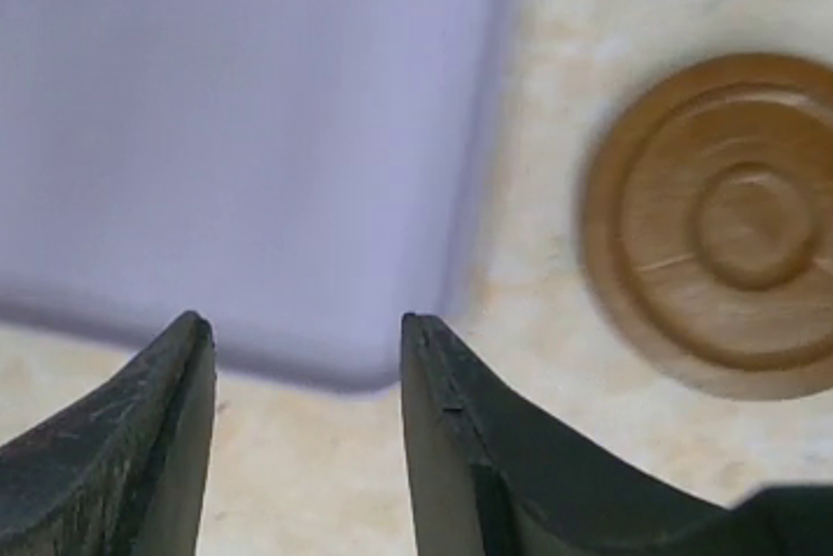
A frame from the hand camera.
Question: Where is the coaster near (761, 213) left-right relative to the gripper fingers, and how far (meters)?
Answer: 0.140 m to the right

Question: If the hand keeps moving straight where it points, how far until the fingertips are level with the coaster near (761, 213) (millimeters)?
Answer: 104 mm

